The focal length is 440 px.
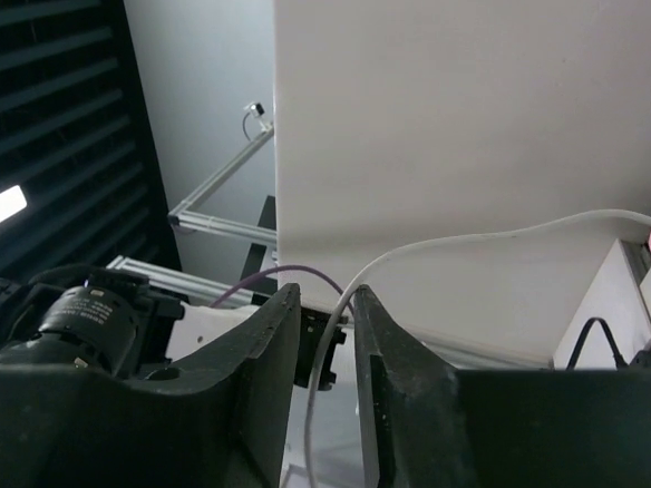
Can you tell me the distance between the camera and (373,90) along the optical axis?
0.602 m

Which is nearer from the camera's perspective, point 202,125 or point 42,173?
point 42,173

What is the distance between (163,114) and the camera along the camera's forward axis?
7.796 feet

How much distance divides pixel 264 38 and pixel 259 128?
562 mm

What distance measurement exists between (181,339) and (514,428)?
1.243 feet

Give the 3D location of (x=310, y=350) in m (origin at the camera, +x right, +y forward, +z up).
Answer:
(-0.017, 0.507, -0.122)

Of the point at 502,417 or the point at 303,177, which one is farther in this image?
the point at 303,177

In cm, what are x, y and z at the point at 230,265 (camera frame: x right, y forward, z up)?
(-63.0, 293.5, -14.3)

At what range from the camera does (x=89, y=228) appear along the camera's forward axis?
2.339 m

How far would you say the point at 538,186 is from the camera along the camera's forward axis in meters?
0.601

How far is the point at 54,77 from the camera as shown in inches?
78.45

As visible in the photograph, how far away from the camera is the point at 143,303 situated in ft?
1.113

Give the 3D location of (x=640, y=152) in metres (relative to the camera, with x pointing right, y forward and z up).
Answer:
(0.396, 0.527, 0.116)

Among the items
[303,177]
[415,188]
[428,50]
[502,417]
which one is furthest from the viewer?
[303,177]

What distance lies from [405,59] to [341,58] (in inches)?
3.47

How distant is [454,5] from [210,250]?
2599 mm

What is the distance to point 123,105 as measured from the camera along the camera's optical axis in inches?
91.17

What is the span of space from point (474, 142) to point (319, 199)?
0.271m

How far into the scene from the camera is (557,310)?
71.7 centimetres

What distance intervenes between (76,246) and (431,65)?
2.277 m

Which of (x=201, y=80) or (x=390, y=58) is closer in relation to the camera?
(x=390, y=58)

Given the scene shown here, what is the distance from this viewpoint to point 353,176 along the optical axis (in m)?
0.693

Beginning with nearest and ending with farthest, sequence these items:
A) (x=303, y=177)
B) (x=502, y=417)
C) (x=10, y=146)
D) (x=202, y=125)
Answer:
(x=502, y=417)
(x=303, y=177)
(x=10, y=146)
(x=202, y=125)
